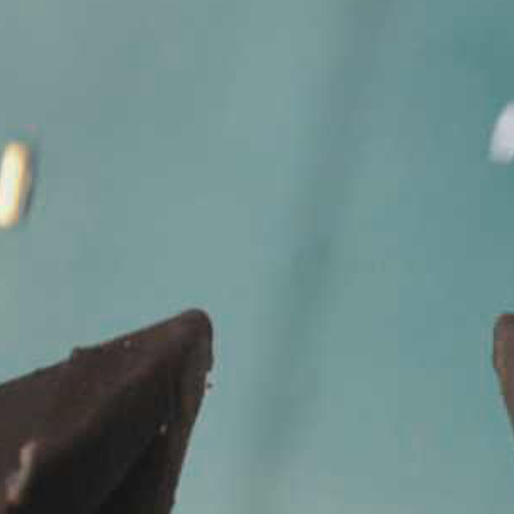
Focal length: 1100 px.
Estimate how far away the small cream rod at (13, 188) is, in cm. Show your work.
True size ≈ 3.3 cm
Edges: (7, 228), (21, 140)
Size in the image = √((21 - 7)² + (228 - 140)²) = 89 px
Distance from the camera = focal length · true size / size in the image = 1100 · 3.3 / 89 = 40.8 cm
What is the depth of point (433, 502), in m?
0.449
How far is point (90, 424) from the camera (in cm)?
11.1
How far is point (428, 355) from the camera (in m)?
0.443
